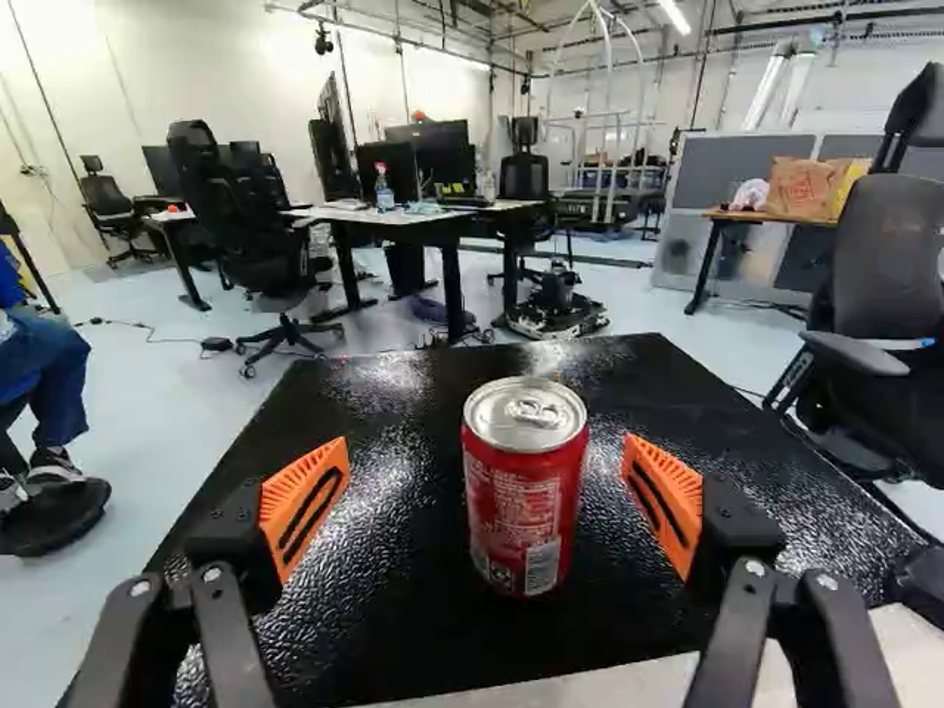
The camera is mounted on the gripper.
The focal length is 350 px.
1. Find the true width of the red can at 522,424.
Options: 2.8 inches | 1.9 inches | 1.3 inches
1.9 inches
